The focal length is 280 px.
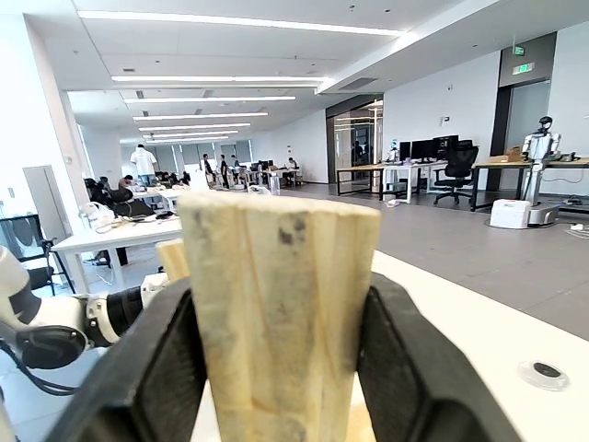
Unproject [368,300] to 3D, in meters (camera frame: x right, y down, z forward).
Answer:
(0.020, 0.014, 0.072)

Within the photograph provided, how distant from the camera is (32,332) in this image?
0.315 metres

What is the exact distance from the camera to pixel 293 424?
3.04 inches

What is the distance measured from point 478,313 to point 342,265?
51.7 cm

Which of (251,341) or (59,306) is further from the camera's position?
(59,306)

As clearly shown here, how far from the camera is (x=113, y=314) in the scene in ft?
1.178

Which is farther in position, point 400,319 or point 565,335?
point 565,335

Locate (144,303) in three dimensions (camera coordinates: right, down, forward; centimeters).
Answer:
(-18.4, 7.3, 35.8)

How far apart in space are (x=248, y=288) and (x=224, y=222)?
0.054 ft

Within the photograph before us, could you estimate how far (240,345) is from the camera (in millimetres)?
70

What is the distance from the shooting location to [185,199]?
0.200 feet

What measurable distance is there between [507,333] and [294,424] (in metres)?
0.474

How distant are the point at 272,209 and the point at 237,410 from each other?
5.6 centimetres

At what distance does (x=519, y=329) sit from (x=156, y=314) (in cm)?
52.9

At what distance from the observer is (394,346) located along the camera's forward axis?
6.0cm

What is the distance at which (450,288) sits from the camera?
1.818 feet

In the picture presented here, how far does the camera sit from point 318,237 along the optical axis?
0.062 metres

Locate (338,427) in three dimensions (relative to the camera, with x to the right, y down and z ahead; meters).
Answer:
(0.014, 0.054, 0.083)

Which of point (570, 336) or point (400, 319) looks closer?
point (400, 319)

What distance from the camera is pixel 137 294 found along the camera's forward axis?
375 mm

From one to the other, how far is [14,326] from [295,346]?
0.395 meters
